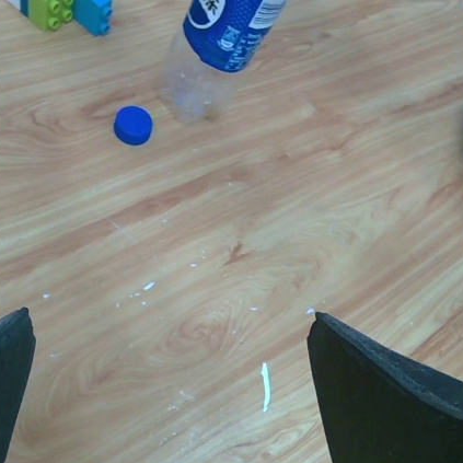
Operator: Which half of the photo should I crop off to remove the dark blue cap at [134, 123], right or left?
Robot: left
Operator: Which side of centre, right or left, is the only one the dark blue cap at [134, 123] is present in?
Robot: left
